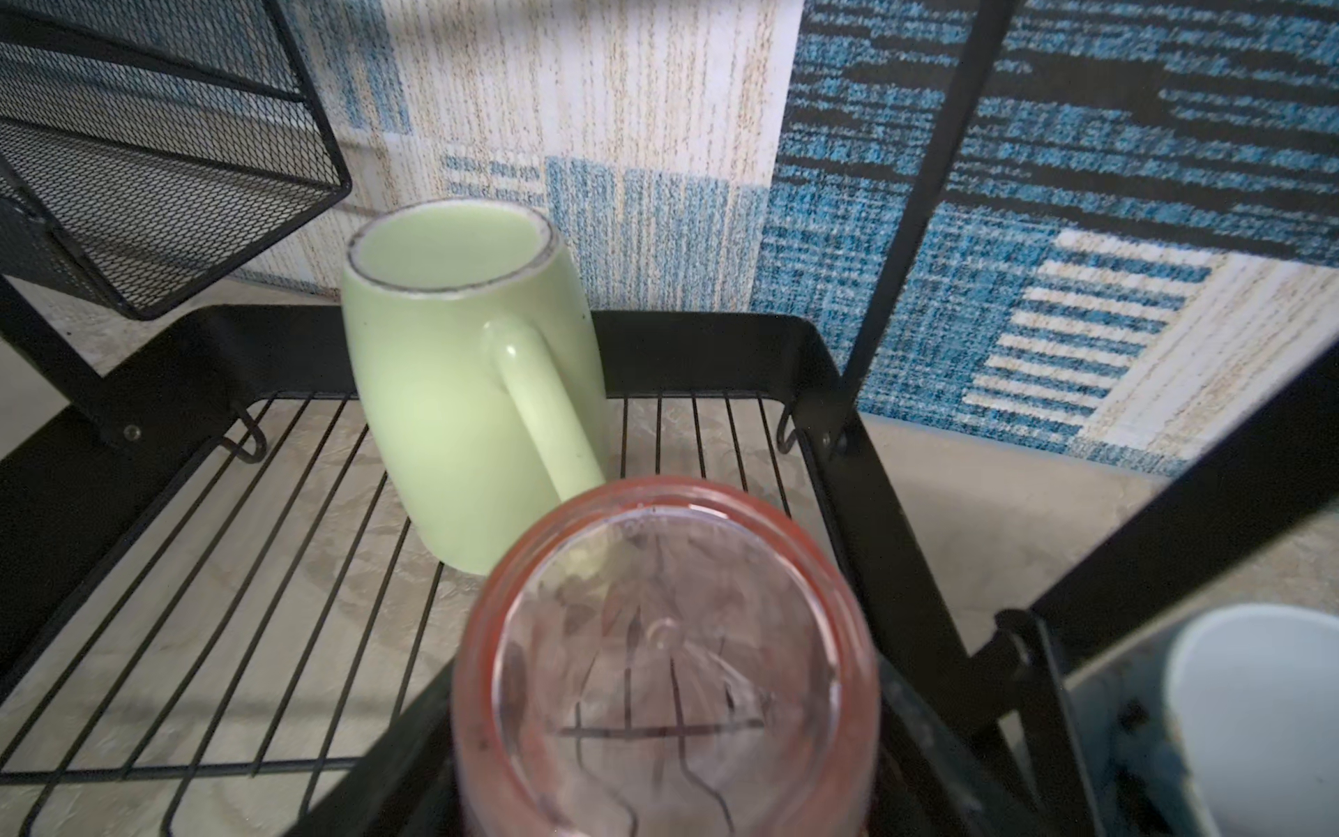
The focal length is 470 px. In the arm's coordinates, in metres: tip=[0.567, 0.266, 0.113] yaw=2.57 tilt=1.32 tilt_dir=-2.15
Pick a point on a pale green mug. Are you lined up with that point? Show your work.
Pale green mug: pixel (448, 407)
Spot straight below the gripper: (652, 806)
Gap right in the image ≈ -0.062 m
Gap up in the image ≈ 0.059 m
Image right, in the arm's axes = (cos(yaw), sin(yaw)) = (cos(2.57), sin(2.57)) = (-0.841, 0.541)
Image up, in the arm's axes = (-sin(yaw), cos(yaw)) = (-0.541, -0.841)
Move = gap right × image right + gap up × image up = -0.062 × (-0.841, 0.541) + 0.059 × (-0.541, -0.841) = (0.020, -0.083) m
New position = tip + move = (0.567, 0.266) + (0.020, -0.083) = (0.587, 0.183) m
Length of the move = √(0.020² + (-0.083)²) = 0.085 m
Lined up (within 0.02 m)? 0.085 ≥ 0.02, so no
